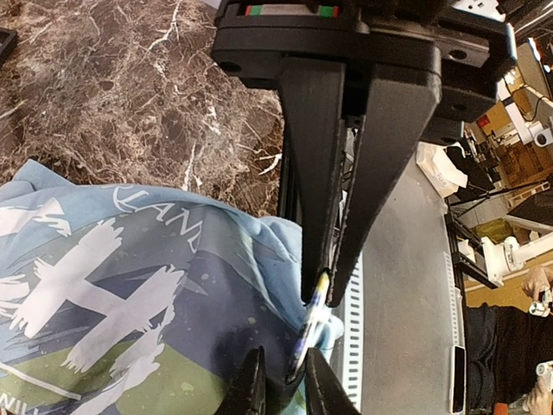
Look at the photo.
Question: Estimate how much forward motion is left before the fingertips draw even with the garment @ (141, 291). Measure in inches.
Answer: 2.3in ahead.

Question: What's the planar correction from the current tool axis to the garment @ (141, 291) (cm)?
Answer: Move 7.8cm left and 2.1cm down.

